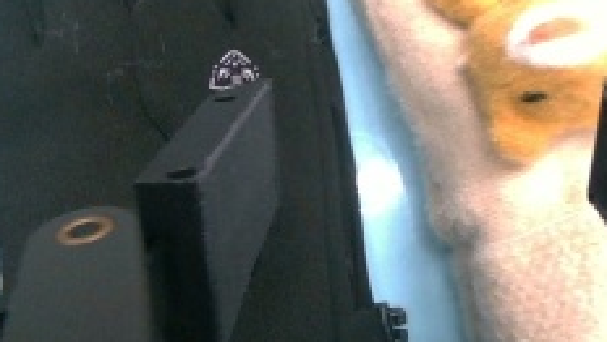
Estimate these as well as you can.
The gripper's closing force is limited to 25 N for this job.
Prompt: Find which of the point at <576, 246> and the point at <330, 171> lies farther from the camera.
Response: the point at <330, 171>

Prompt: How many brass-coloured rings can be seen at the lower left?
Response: There is one brass-coloured ring.

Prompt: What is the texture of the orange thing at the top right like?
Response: It looks soft and fuzzy, like plush fabric.

Prompt: Does the spot at pixel <147, 61> appear closer to the camera than the point at <252, 144> in this picture? Answer yes or no.
Response: no

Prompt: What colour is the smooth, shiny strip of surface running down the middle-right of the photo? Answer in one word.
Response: Blue

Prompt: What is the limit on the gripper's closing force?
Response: 25 N

